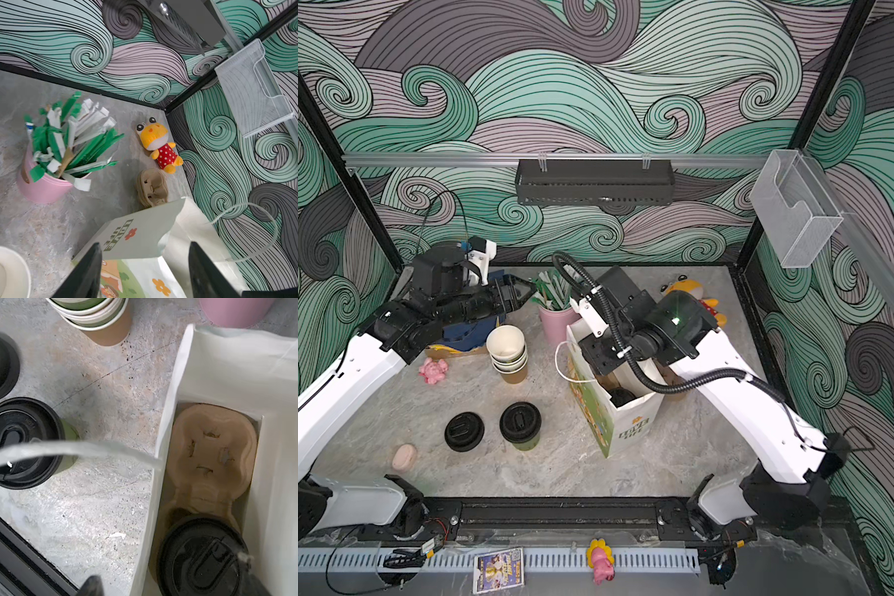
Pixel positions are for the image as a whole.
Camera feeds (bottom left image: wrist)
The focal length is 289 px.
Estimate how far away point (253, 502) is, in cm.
32.4
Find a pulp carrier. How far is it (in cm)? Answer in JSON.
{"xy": [215, 445], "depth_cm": 36.1}
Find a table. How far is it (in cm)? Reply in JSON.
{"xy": [86, 512], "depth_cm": 39.7}
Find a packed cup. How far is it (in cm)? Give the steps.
Pixel: (201, 567)
Endpoints: (157, 562), (240, 574)
Span in the image = √((240 − 157)² + (574 − 562)²) = 84 px
True span ≈ 7.4 cm
Depth = focal length × true span / span in the image = 289 × 7.4 / 84 = 25.5 cm
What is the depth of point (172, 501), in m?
0.351
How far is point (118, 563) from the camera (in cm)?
39.0
